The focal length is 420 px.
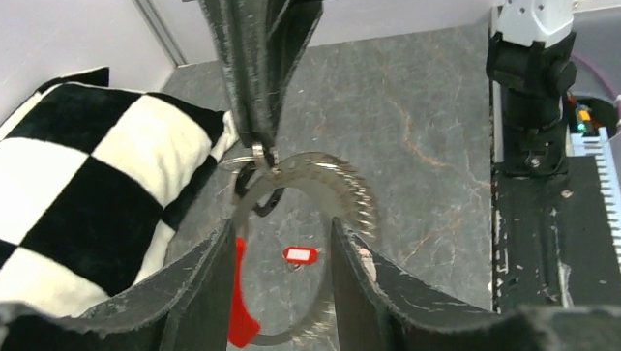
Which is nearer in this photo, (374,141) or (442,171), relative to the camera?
(442,171)

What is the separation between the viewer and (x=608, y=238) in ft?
1.499

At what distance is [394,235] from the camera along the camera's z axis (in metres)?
0.539

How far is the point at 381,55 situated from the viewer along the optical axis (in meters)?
0.798

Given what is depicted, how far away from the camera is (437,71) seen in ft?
2.371

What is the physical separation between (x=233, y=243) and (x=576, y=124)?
0.581m

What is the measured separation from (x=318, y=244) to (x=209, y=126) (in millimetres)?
287

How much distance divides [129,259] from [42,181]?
152 mm

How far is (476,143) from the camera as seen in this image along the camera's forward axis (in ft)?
1.957

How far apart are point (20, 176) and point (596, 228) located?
0.695 m

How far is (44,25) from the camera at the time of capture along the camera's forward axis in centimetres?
73.6

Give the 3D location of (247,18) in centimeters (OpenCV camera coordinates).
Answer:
(-2.2, -5.3, 14.0)

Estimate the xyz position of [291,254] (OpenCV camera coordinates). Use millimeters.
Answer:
(-26, 106, 558)

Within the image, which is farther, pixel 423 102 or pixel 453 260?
pixel 423 102

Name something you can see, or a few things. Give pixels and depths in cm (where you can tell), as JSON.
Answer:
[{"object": "keyring", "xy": [349, 194]}, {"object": "table", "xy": [431, 115], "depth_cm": 65.8}]

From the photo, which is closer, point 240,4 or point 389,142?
point 240,4

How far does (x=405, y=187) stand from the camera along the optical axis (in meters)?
0.582

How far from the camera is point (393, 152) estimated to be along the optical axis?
2.069 feet
